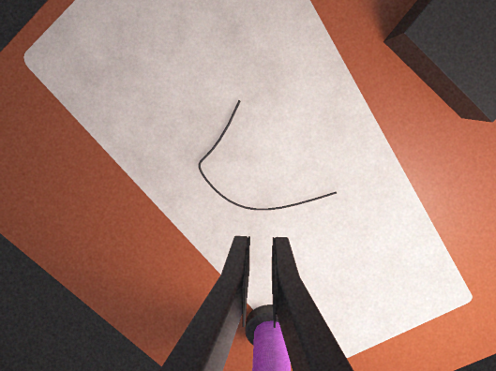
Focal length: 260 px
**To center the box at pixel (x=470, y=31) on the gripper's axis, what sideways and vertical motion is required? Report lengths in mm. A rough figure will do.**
That's 209 mm to the right and 136 mm up.

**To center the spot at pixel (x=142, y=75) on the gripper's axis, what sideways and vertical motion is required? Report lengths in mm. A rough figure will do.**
That's 153 mm to the left and 99 mm up.

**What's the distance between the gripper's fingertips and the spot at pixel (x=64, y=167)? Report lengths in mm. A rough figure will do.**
That's about 373 mm.

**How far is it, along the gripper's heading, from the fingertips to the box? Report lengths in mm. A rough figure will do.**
Looks like 188 mm.

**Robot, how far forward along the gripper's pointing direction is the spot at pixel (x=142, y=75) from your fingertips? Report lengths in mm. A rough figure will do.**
Around 240 mm forward.

